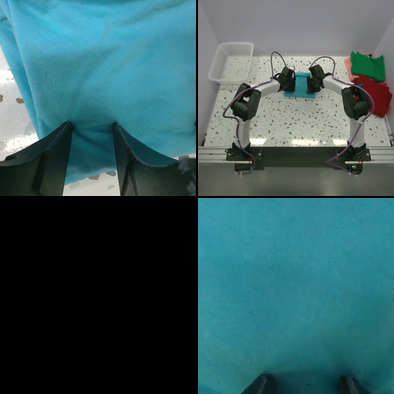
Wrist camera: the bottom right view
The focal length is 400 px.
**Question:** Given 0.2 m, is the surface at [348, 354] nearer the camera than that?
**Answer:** yes

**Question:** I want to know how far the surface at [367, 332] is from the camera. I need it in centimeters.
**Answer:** 12.9

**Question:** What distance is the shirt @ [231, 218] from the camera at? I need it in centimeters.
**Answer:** 12.5

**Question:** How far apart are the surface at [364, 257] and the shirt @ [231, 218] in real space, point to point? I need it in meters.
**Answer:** 0.042

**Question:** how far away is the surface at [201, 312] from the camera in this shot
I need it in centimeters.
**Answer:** 13.7

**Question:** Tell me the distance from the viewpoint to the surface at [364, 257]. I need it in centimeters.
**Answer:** 12.1

